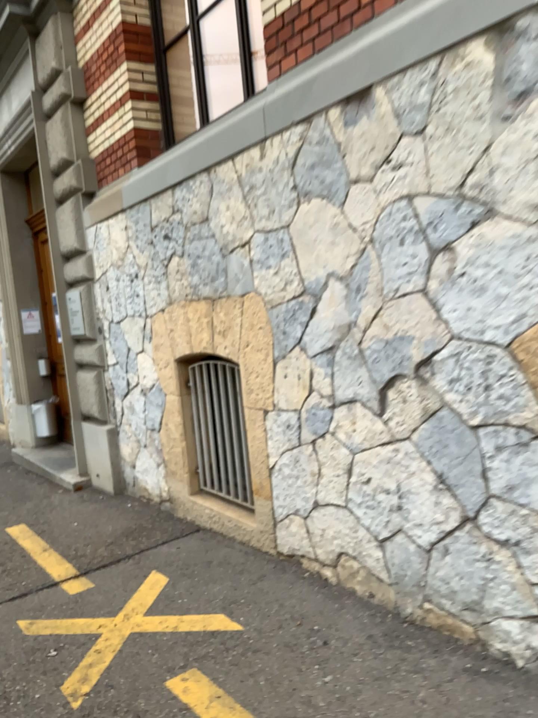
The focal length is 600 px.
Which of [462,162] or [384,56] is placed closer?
[462,162]

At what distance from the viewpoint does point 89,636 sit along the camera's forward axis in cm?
283

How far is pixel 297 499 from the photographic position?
10.7 feet

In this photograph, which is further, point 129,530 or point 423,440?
point 129,530

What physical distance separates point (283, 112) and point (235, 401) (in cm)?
174

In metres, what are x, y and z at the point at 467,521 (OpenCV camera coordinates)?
(0.77, 0.66, 2.33)

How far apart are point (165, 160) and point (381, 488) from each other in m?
2.50

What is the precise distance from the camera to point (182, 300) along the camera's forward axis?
161 inches

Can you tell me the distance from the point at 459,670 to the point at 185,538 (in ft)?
7.18

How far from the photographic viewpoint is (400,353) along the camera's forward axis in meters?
2.50

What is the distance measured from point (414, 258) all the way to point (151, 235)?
246cm

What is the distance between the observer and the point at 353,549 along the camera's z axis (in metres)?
2.91

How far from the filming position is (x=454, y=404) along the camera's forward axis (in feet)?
7.58

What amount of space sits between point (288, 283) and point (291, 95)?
895 millimetres

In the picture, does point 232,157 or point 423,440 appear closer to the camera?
point 423,440

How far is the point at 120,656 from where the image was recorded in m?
2.62

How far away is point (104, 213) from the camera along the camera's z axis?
15.8 feet

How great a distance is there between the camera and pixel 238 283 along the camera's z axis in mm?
3461

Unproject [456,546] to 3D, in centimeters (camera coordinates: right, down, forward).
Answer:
(75, 78, 239)

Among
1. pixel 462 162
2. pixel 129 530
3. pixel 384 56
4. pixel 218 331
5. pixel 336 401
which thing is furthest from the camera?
pixel 129 530

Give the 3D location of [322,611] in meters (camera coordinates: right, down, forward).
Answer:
(0.25, 1.20, 2.77)

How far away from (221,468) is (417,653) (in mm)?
1992

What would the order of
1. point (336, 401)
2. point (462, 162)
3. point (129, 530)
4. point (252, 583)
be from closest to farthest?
point (462, 162), point (336, 401), point (252, 583), point (129, 530)
